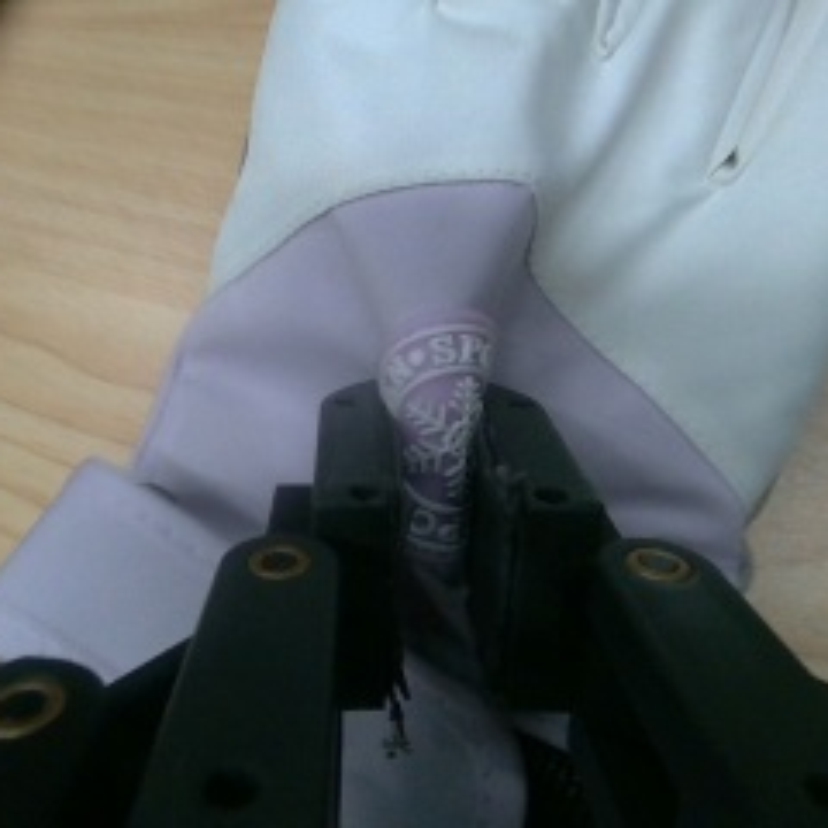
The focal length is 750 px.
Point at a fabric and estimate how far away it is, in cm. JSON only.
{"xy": [567, 194], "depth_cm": 10.3}
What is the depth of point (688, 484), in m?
0.102
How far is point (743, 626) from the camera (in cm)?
6.2
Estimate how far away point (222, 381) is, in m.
0.123
